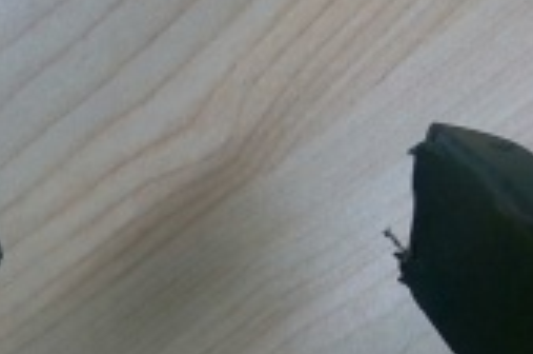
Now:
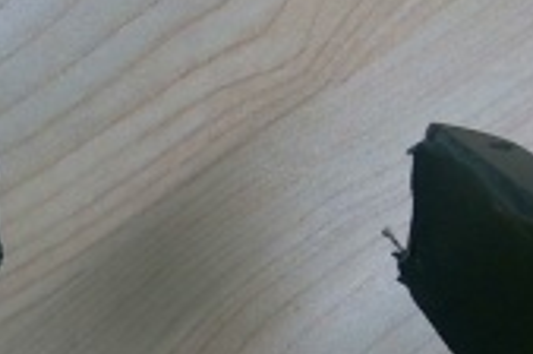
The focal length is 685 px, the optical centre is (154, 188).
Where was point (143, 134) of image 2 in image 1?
[75, 230]
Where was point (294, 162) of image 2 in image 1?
[225, 252]
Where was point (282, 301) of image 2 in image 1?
out of view
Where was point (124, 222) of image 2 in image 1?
[59, 318]
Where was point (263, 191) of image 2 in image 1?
[195, 281]
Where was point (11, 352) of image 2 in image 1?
out of view
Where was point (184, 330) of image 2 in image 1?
out of view
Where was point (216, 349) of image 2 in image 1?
out of view
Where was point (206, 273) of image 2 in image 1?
out of view
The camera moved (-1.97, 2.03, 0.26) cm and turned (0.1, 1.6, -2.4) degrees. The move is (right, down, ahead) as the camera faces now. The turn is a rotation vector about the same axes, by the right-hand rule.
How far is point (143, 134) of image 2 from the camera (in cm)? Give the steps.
Same point in image 1: (75, 230)
Lens distortion: small
Corrected for the turn = (75, 230) rotated by (-0.1, -1.6, 2.4) degrees = (54, 228)
Shift in y = 228 - 134 = 94 px
Pixels from centre = 228 - 188 = 40 px
Depth = (focal length · move down - pixels from centre · move ahead) / shift = (685 · 2.03 - 40 · 0.26) / 94 = (1390.55 - 10.4) / 94 = 1380.15 / 94 = 14.7 cm
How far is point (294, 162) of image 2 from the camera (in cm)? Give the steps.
Same point in image 1: (225, 252)
Lens distortion: small
Corrected for the turn = (225, 252) rotated by (-0.1, -1.6, 2.4) degrees = (203, 256)
Shift in y = 256 - 162 = 94 px
Pixels from centre = 256 - 188 = 68 px
Depth = (focal length · move down - pixels from centre · move ahead) / shift = (685 · 2.03 - 68 · 0.26) / 94 = (1390.55 - 17.68) / 94 = 1372.87 / 94 = 14.6 cm
